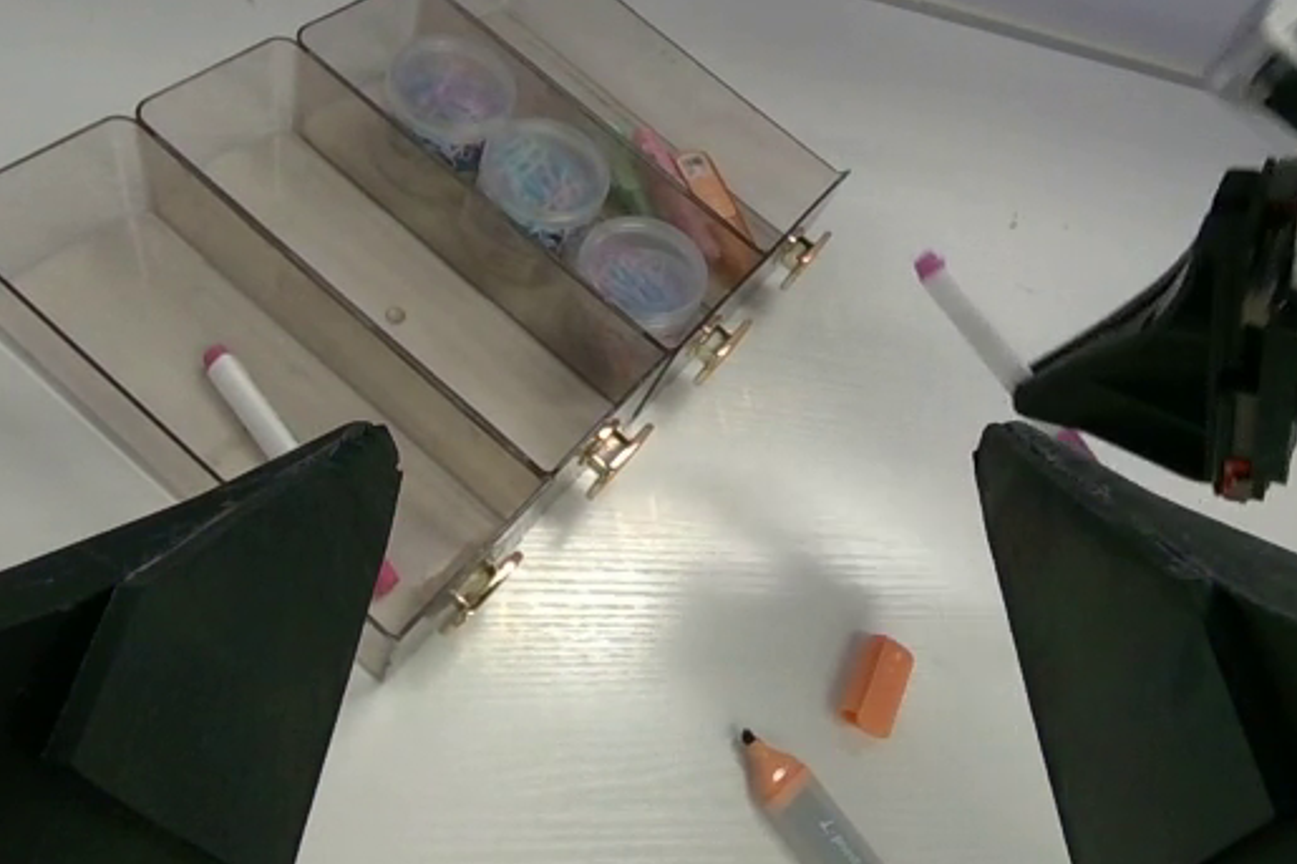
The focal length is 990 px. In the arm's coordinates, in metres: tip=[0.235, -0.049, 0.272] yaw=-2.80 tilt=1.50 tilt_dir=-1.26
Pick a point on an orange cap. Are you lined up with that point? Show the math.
Orange cap: pixel (875, 691)
Where the gripper would land if lowered straight down: (456, 775)
Gap right in the image ≈ 0.169 m
Gap up in the image ≈ 0.041 m
Image right, in the arm's axes = (cos(yaw), sin(yaw)) = (cos(-2.80), sin(-2.80)) = (-0.942, -0.335)
Image up, in the arm's axes = (-sin(yaw), cos(yaw)) = (0.335, -0.942)
Move = gap right * image right + gap up * image up = 0.169 * (-0.942, -0.335) + 0.041 * (0.335, -0.942) = (-0.145, -0.095) m
New position = tip + move = (0.235, -0.049) + (-0.145, -0.095) = (0.090, -0.144) m
Distance to move = sqrt((-0.145)^2 + (-0.095)^2) = 0.173 m
Lined up (within 0.02 m)? 0.173 >= 0.02, so no
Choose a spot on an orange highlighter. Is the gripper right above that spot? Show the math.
Orange highlighter: pixel (842, 862)
Where the gripper would land if lowered straight down: (456, 775)
Gap right in the image ≈ 0.151 m
Gap up in the image ≈ -0.025 m
Image right, in the arm's axes = (cos(yaw), sin(yaw)) = (cos(-2.80), sin(-2.80)) = (-0.942, -0.335)
Image up, in the arm's axes = (-sin(yaw), cos(yaw)) = (0.335, -0.942)
Move = gap right * image right + gap up * image up = 0.151 * (-0.942, -0.335) + (-0.025) * (0.335, -0.942) = (-0.151, -0.027) m
New position = tip + move = (0.235, -0.049) + (-0.151, -0.027) = (0.084, -0.076) m
Distance to move = sqrt((-0.151)^2 + (-0.027)^2) = 0.153 m
Lined up (within 0.02 m)? 0.153 >= 0.02, so no
